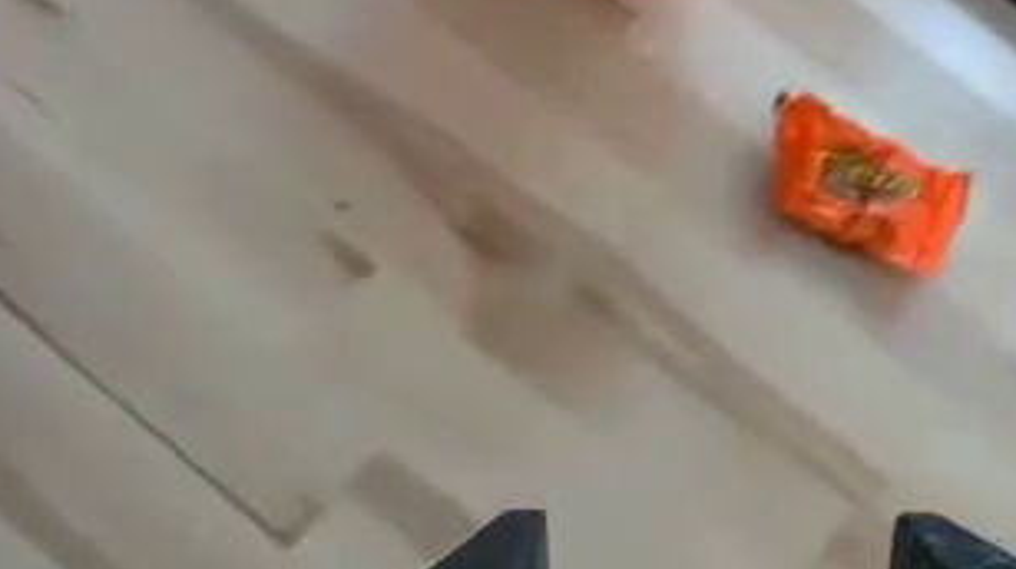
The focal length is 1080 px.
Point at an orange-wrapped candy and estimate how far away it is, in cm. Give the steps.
Pixel: (868, 196)
Edge pixels: (778, 146), (950, 232)
Span in pixels = sqrt((950 - 778)**2 + (232 - 146)**2) = 192 px
Physical span ~ 6.9 cm
Depth = focal length * physical span / span in pixels = 1080 * 6.9 / 192 = 38.8 cm
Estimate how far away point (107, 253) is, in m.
0.34
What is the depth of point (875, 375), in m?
0.38
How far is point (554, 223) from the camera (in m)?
0.37
